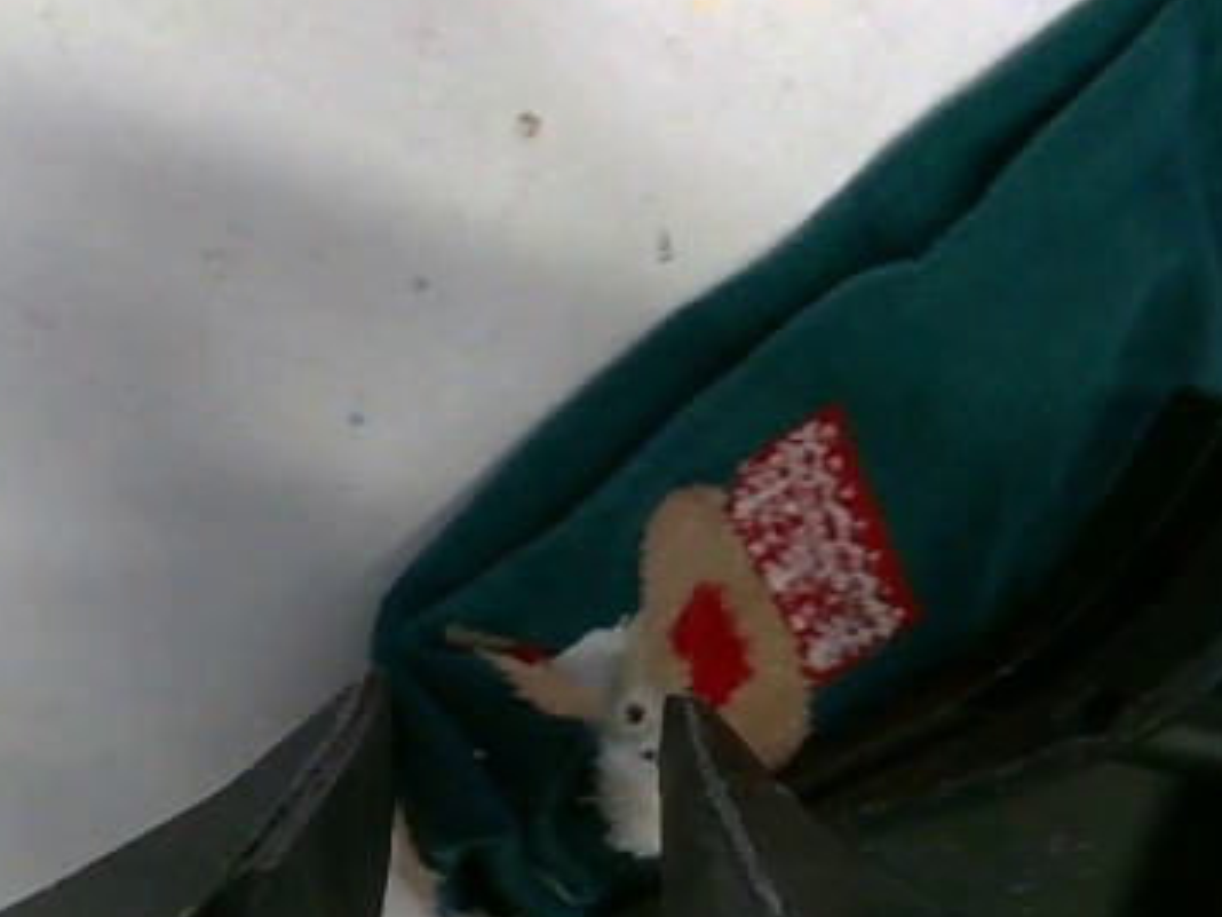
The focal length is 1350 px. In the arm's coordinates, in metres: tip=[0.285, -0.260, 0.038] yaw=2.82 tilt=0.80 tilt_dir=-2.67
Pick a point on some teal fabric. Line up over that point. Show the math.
Teal fabric: at (1089, 238)
Spot straight below the gripper: (434, 657)
Gap right in the image ≈ 0.111 m
Gap up in the image ≈ 0.044 m
Image right, in the arm's axes = (cos(yaw), sin(yaw)) = (cos(2.82), sin(2.82)) = (-0.949, 0.316)
Image up, in the arm's axes = (-sin(yaw), cos(yaw)) = (-0.316, -0.949)
Move = gap right · image right + gap up · image up = 0.111 · (-0.949, 0.316) + 0.044 · (-0.316, -0.949) = (-0.119, -0.007) m
Goal = tip + move = (0.285, -0.260) + (-0.119, -0.007) = (0.166, -0.267) m
Length of the move = √((-0.119)² + (-0.007)²) = 0.119 m
Lined up already (within 0.02 m)? 0.119 ≥ 0.02, so no
